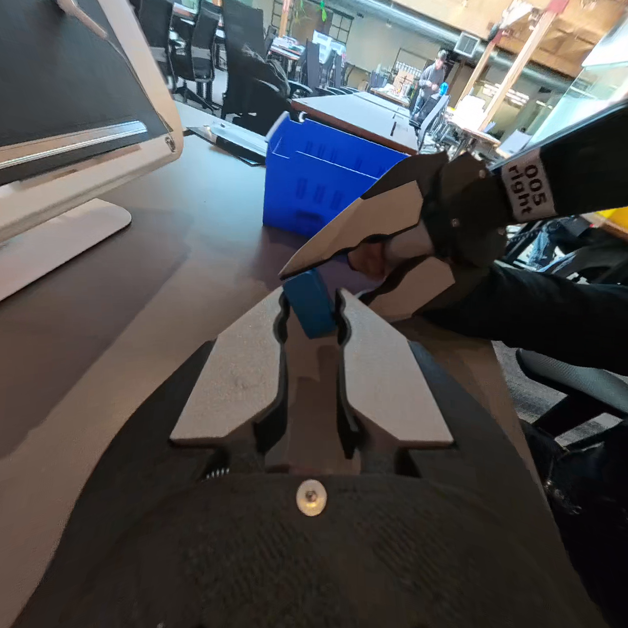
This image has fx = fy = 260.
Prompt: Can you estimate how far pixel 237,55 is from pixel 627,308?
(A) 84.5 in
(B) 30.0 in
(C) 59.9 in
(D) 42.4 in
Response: A

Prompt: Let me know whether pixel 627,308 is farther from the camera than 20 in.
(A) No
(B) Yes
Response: A

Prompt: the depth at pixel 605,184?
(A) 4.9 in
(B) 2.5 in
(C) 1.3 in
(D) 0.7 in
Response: A

